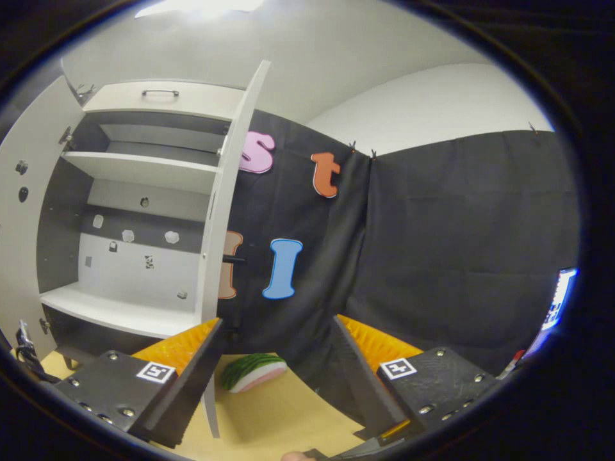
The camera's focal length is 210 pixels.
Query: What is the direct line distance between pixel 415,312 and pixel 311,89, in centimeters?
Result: 208.4
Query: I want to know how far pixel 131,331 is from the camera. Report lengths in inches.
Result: 12.9
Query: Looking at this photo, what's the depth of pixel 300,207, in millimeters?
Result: 909
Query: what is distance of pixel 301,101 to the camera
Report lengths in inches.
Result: 67.5
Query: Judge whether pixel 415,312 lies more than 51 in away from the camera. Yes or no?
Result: no
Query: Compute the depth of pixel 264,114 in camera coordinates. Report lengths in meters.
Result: 0.849
